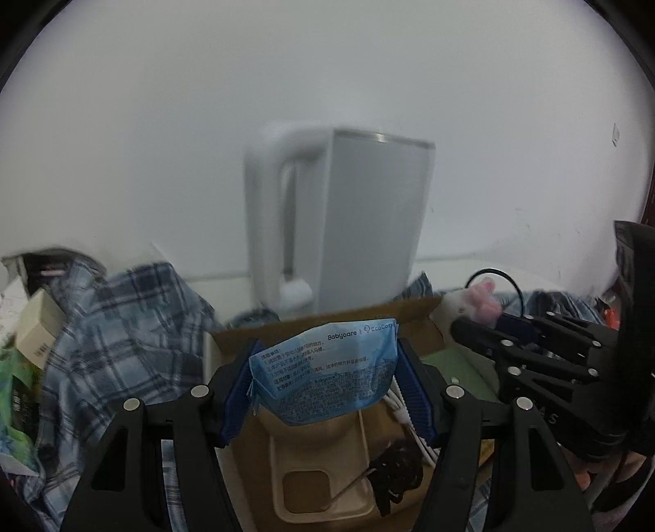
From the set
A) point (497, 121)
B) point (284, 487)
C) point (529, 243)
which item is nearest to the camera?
point (284, 487)

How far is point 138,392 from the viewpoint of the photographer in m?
0.155

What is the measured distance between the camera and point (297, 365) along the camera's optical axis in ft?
0.285

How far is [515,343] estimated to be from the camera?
11.6 centimetres

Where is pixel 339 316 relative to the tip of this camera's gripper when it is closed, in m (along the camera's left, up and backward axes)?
(-0.011, 0.000, -0.085)

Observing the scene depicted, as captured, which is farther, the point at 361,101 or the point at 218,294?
the point at 218,294

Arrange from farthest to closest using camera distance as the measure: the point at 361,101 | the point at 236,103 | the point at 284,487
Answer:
1. the point at 361,101
2. the point at 236,103
3. the point at 284,487

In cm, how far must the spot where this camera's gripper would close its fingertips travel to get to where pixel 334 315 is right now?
8.3

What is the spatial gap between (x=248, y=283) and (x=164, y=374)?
0.662 ft

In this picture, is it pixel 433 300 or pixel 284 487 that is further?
pixel 433 300

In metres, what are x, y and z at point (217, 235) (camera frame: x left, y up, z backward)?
(0.146, 0.054, -0.312)

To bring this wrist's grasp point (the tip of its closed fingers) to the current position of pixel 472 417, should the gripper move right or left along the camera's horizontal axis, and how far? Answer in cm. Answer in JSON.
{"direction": "right", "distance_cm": 4.3}

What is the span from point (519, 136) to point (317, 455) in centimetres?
55.1

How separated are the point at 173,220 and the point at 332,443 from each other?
30.9cm

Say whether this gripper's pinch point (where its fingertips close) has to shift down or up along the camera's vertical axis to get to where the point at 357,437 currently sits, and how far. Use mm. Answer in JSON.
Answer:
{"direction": "down", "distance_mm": 92}

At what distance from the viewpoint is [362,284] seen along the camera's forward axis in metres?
0.243

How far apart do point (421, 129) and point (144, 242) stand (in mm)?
411

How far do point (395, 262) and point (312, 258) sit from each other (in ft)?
0.270

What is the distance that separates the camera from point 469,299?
5.99 inches

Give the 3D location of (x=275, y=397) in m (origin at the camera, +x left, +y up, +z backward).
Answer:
(0.019, -0.046, -0.085)

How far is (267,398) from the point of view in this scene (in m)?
0.086

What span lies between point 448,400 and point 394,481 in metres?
0.138

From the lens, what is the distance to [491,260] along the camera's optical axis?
48.3 cm

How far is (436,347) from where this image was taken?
0.240m

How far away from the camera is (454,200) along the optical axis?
0.365m

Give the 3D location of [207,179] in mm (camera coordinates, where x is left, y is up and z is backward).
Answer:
(144, 116, -262)

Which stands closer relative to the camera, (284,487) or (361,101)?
(284,487)
